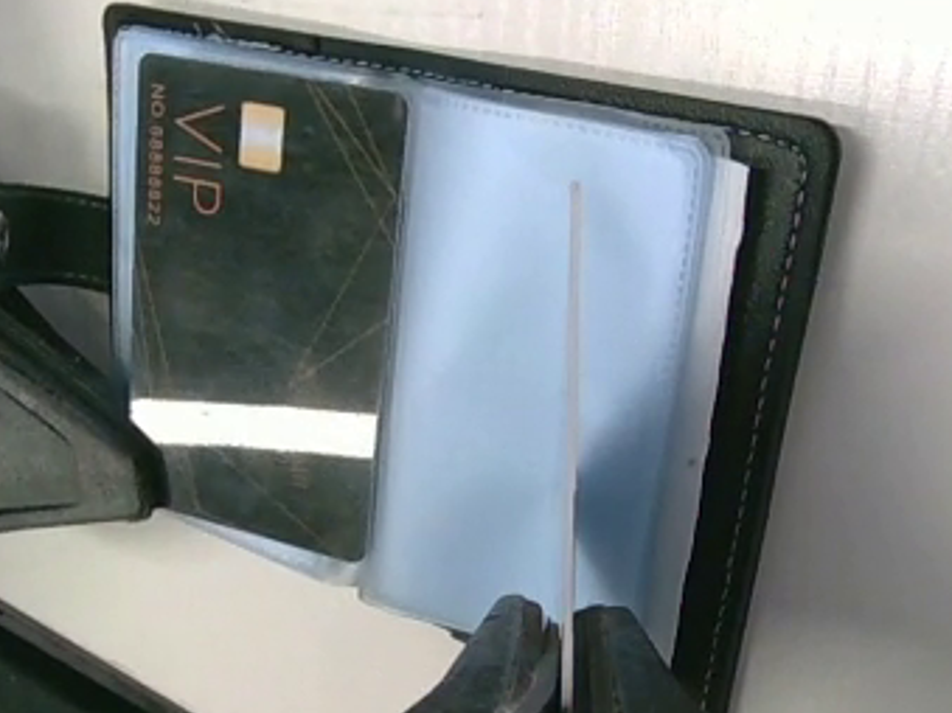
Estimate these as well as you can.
Query: please estimate depth for the black card @ <268, 172>
Give it in inches.
Result: 7.6 inches
Query: Quick question, how long is the black card @ <268, 172> in inches?
Result: 3.5 inches
